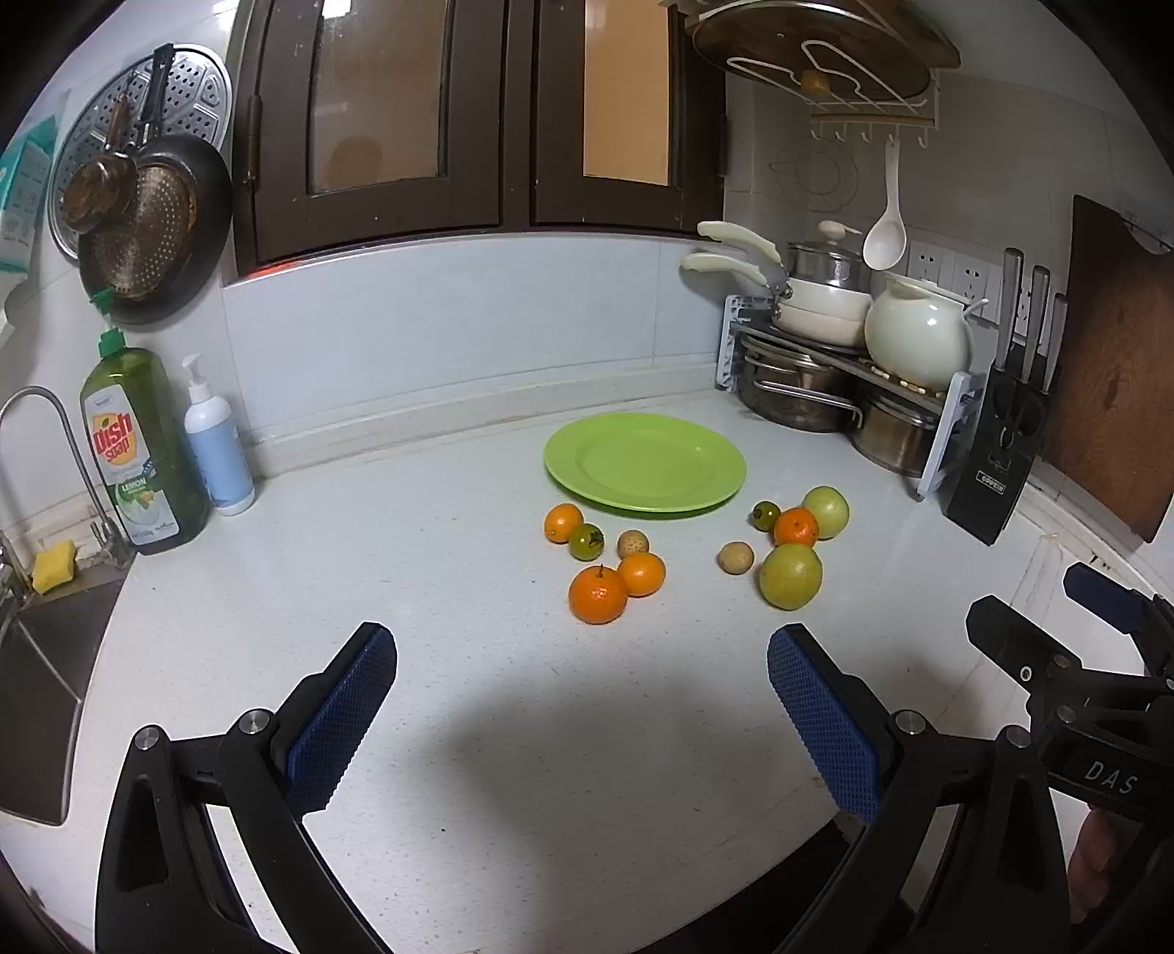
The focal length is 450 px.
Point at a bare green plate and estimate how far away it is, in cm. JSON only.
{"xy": [645, 462], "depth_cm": 49.7}
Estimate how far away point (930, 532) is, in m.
0.40
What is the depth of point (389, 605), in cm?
31.5
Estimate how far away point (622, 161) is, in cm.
55.6
